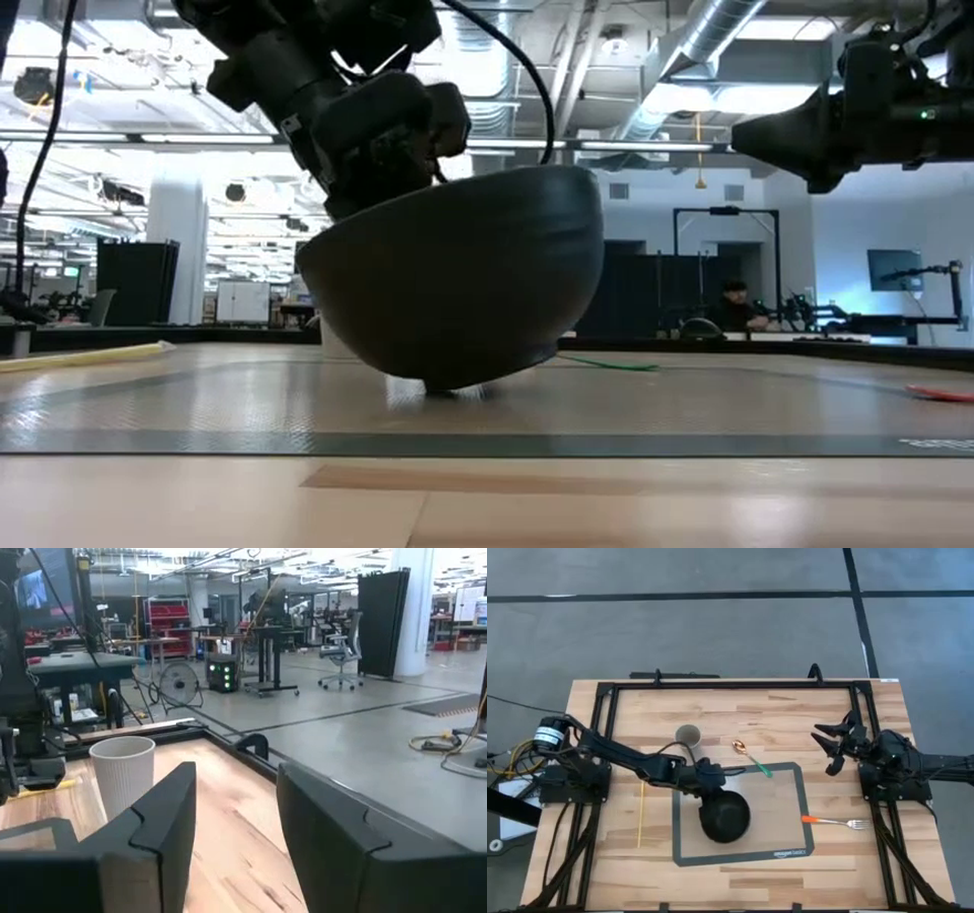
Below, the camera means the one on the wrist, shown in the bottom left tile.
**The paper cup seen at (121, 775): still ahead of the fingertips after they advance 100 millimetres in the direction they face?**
Yes.

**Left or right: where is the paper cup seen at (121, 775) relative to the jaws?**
left

